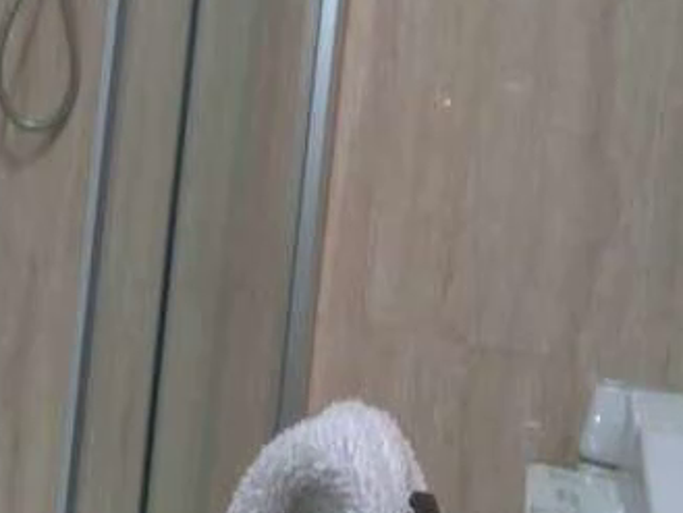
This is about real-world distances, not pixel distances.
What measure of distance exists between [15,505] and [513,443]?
729mm

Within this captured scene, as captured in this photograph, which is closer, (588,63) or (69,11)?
(588,63)

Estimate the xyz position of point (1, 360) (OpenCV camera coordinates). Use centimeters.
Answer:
(-51.6, 11.8, 102.4)

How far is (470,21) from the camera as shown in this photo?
920mm

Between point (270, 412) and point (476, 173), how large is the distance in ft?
1.21

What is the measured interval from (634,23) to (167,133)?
0.61 meters

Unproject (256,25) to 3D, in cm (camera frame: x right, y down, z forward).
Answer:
(-12.1, -24.8, 98.2)

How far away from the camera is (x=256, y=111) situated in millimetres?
973

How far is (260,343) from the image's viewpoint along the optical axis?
947 mm

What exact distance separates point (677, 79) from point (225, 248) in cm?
61.7

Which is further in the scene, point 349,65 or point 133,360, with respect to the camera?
point 349,65

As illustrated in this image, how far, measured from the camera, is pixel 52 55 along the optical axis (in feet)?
3.42

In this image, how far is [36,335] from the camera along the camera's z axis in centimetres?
101.5

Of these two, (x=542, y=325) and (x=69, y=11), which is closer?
(x=542, y=325)

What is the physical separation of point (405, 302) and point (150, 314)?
1.345 feet

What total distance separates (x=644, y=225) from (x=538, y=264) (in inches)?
5.30

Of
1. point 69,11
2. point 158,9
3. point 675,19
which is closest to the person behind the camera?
point 158,9

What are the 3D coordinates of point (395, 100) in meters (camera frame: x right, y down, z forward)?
(0.075, -0.160, 0.937)

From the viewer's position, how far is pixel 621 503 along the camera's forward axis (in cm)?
61.3

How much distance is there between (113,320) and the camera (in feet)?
1.84

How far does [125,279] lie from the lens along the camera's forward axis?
0.57 metres

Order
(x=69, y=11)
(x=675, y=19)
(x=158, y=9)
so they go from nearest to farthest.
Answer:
1. (x=158, y=9)
2. (x=675, y=19)
3. (x=69, y=11)

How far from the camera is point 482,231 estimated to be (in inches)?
35.50
